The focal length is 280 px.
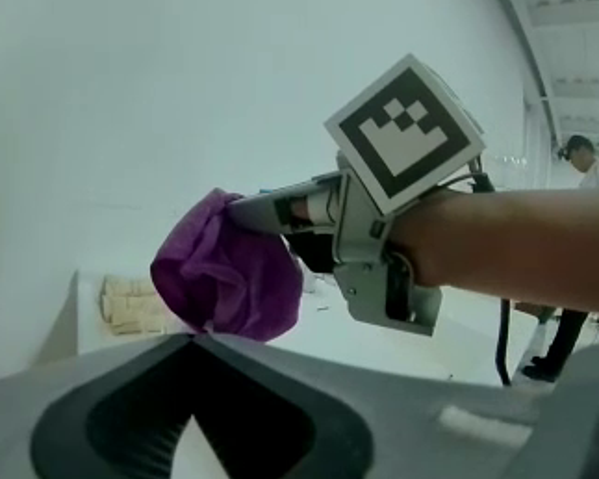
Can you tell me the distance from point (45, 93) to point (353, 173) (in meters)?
0.476

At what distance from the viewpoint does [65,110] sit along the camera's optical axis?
310mm

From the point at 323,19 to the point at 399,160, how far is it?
2.298 feet

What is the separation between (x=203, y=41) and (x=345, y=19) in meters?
0.462

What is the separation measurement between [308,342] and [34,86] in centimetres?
67.8

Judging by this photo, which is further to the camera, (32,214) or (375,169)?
(32,214)

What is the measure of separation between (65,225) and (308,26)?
2.336ft

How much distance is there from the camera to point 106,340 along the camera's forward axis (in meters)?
0.329

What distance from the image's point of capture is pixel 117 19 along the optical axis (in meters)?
0.320

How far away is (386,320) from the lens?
0.696ft

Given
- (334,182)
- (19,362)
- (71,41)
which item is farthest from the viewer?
(19,362)

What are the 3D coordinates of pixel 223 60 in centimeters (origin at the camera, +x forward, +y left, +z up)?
(47.7, 12.9, 35.7)

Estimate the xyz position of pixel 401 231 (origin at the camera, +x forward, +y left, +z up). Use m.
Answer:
(0.187, -0.064, 0.004)

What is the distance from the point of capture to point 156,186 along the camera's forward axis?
1.498ft

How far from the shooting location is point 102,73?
0.333 metres

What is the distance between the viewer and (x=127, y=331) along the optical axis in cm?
36.8

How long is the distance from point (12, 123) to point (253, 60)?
492 mm

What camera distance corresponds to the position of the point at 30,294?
13.56 inches

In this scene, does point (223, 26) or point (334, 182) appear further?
point (223, 26)

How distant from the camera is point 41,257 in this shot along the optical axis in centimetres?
34.5

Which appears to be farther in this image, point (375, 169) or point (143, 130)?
point (143, 130)

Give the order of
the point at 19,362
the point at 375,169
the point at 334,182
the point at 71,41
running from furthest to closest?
the point at 19,362
the point at 71,41
the point at 334,182
the point at 375,169

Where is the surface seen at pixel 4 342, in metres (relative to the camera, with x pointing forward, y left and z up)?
(0.325, 0.516, -0.231)
